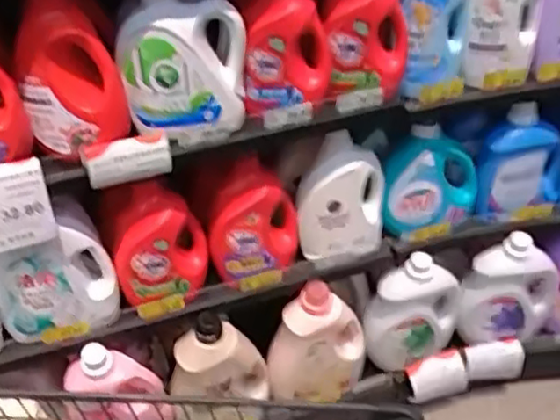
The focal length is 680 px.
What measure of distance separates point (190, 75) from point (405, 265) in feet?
2.246

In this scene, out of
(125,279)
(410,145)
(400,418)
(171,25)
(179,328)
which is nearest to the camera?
(400,418)

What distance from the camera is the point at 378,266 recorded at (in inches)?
62.14

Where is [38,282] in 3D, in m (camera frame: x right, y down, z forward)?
(-0.445, 0.134, 1.235)

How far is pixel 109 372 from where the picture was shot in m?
1.388

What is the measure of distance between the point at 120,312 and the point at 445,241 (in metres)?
0.758

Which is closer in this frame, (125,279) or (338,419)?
(338,419)

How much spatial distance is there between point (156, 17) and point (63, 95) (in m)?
0.196

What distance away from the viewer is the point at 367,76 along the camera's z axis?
4.148 feet

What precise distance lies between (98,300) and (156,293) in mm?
115

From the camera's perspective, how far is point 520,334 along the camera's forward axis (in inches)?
69.60

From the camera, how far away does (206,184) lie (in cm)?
124.2

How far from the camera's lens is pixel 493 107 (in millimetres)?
1432

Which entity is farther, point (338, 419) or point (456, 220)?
point (456, 220)

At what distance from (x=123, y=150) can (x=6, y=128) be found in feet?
0.637

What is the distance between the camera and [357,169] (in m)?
1.369

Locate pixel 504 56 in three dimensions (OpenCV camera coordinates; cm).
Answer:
(44.2, -30.3, 137.1)

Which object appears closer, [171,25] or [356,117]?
[171,25]

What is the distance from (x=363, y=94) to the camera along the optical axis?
1277 mm

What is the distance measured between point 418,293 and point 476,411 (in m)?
0.418

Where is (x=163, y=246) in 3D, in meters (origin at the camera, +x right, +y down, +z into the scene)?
(-0.224, 0.070, 1.305)

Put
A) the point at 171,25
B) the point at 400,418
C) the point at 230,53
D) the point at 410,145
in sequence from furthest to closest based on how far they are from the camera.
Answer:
the point at 410,145 → the point at 230,53 → the point at 171,25 → the point at 400,418

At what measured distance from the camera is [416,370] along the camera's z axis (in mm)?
1699
